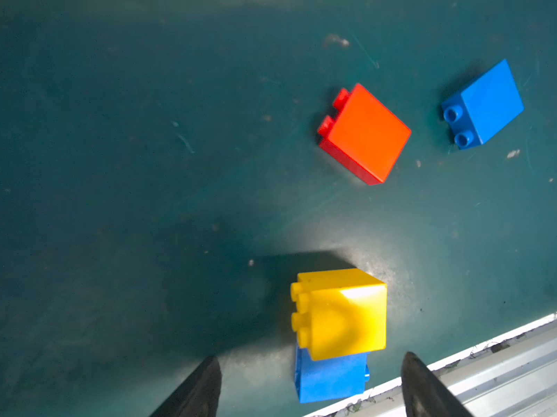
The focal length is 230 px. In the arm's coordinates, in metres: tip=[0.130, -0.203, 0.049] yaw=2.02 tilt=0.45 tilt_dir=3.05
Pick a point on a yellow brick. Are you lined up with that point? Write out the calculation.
Yellow brick: at (341, 313)
Spot straight below the gripper: (299, 337)
Error right in the picture ≈ 0.019 m
Error up in the picture ≈ 0.011 m
Picture right, in the arm's axes = (cos(yaw), sin(yaw)) = (cos(2.02), sin(2.02)) = (-0.434, 0.901)
Picture up, in the arm's axes = (-sin(yaw), cos(yaw)) = (-0.901, -0.434)
Move = error right · picture right + error up · picture up = 0.019 · (-0.434, 0.901) + 0.011 · (-0.901, -0.434) = (-0.018, 0.012) m
Goal = tip + move = (0.130, -0.203) + (-0.018, 0.012) = (0.112, -0.191) m
Length of the move = √((-0.018)² + 0.012²) = 0.022 m
Lined up (within 0.02 m)? 0.022 ≥ 0.02, so no
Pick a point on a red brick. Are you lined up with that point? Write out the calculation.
Red brick: at (363, 133)
Spot straight below the gripper: (299, 337)
Error right in the picture ≈ 0.036 m
Error up in the picture ≈ 0.093 m
Picture right, in the arm's axes = (cos(yaw), sin(yaw)) = (cos(2.02), sin(2.02)) = (-0.434, 0.901)
Picture up, in the arm's axes = (-sin(yaw), cos(yaw)) = (-0.901, -0.434)
Move = error right · picture right + error up · picture up = 0.036 · (-0.434, 0.901) + 0.093 · (-0.901, -0.434) = (-0.099, -0.008) m
Goal = tip + move = (0.130, -0.203) + (-0.099, -0.008) = (0.031, -0.211) m
Length of the move = √((-0.099)² + (-0.008)²) = 0.099 m
Lined up (within 0.02 m)? 0.099 ≥ 0.02, so no
